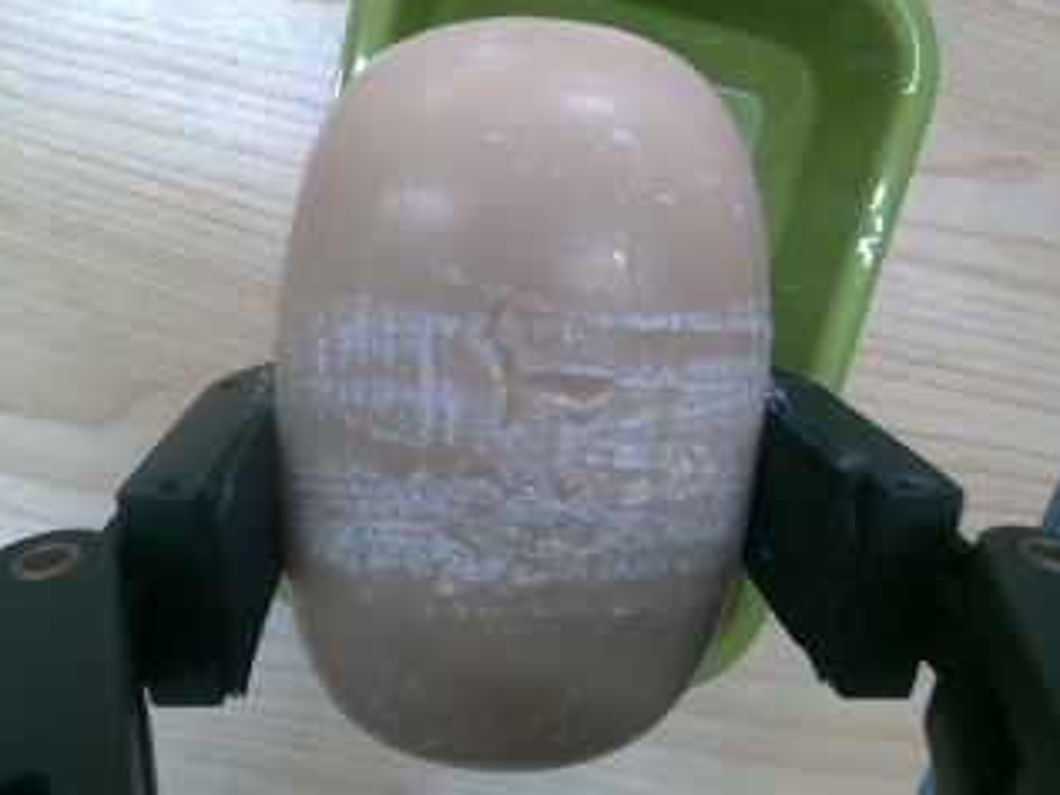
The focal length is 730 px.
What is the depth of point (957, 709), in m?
0.066
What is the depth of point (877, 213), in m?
0.117
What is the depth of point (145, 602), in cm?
6.5
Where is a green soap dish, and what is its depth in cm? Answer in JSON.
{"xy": [813, 58], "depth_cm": 12.7}
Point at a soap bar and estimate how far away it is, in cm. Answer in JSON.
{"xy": [528, 327], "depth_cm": 6.2}
